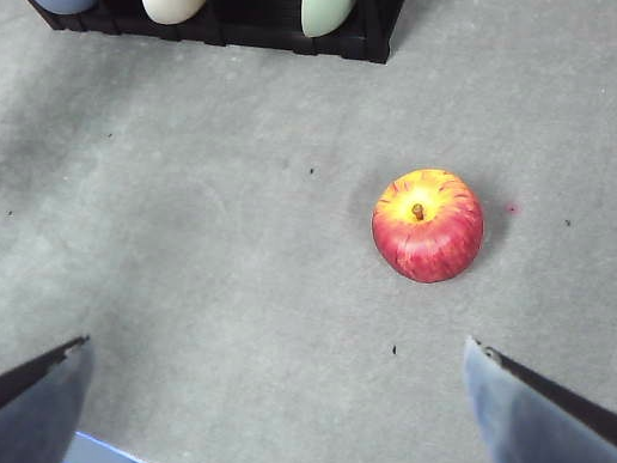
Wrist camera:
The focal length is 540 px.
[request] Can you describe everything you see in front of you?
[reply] A red and yellow apple with a short brown stem sits on a grey surface marked with a few small dark specks. At the top edge is part of a black holder with blue, cream and pale green rounded objects in it. My two gripper fingers show at the lower left and lower right, and a bit of something blue is visible at the bottom left.
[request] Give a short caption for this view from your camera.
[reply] Apple on a grey surface
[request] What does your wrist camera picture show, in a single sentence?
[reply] It shows a red and yellow apple on a grey surface between the gripper's fingers and a partly visible black holder with pastel-coloured rounded objects.
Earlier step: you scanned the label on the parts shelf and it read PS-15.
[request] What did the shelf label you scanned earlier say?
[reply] PS-15
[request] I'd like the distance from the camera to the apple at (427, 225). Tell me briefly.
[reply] From where the picture was taken, the apple at (427, 225) is about 13.3 inches away.
